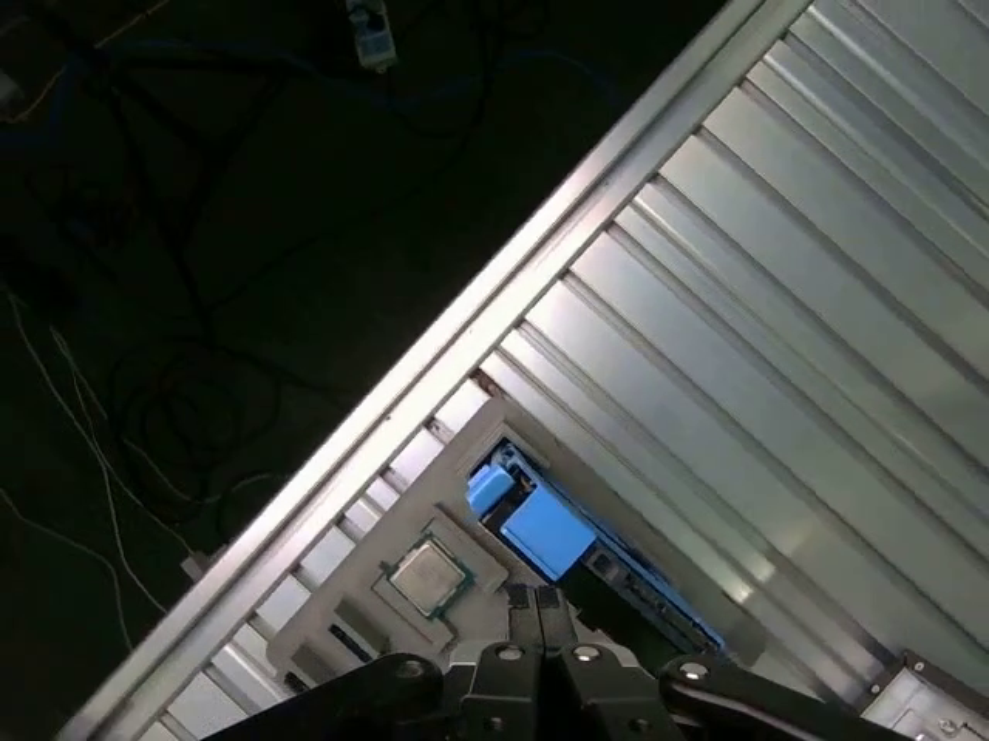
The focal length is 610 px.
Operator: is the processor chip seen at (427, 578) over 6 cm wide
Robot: no
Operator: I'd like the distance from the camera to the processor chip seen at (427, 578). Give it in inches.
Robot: 13 in
